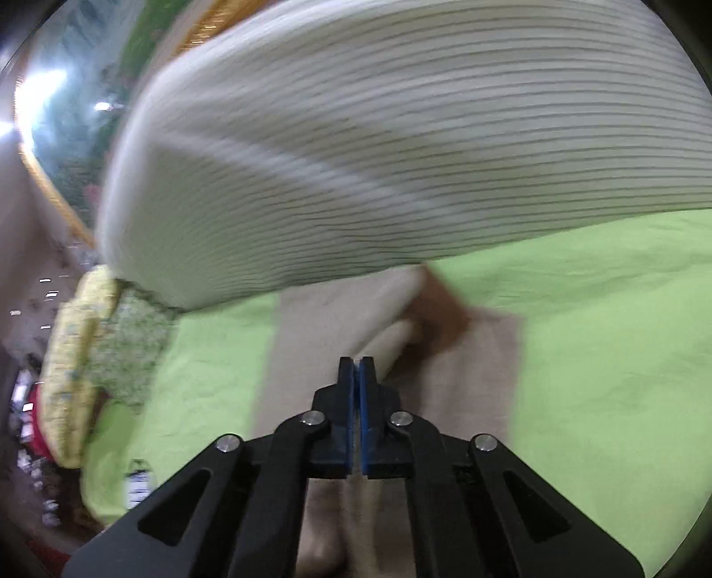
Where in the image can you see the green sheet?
(601, 311)

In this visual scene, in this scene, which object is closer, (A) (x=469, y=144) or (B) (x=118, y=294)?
(A) (x=469, y=144)

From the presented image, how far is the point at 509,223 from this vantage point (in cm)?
24.6

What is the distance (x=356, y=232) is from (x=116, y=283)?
769mm

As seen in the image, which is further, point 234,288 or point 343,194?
point 234,288

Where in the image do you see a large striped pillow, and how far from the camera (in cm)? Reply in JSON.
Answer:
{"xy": [401, 156], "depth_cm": 21.8}

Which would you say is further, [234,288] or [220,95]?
[234,288]

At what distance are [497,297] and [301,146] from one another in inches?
9.22

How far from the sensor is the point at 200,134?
21.9 centimetres

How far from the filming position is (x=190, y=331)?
1.812 ft

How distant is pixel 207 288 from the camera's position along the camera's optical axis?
0.49 m

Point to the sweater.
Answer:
[481,369]

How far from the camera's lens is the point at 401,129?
19.6 cm

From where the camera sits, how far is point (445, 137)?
0.19 metres

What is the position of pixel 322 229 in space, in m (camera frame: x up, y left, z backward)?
(0.077, 0.035, -0.310)

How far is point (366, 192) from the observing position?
25.7cm

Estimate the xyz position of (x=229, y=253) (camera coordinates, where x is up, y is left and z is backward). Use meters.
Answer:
(0.065, 0.186, -0.382)

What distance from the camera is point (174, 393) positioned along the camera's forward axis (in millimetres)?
494

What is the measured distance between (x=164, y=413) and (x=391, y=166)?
660mm

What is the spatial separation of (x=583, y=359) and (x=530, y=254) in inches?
4.56
